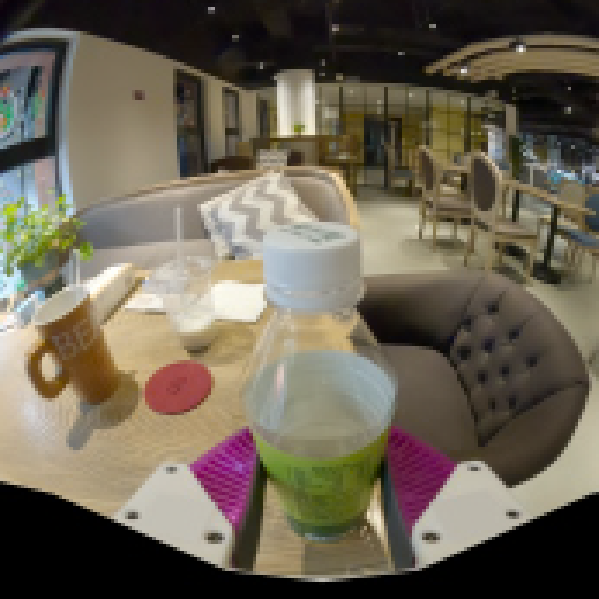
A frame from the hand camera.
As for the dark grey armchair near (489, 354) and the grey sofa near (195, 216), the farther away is the grey sofa.
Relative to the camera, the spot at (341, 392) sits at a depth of 85 millimeters.
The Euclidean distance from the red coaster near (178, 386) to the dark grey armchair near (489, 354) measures 617 millimeters.
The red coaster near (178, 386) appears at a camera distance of 336 millimeters.
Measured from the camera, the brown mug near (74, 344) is 263 millimeters away.
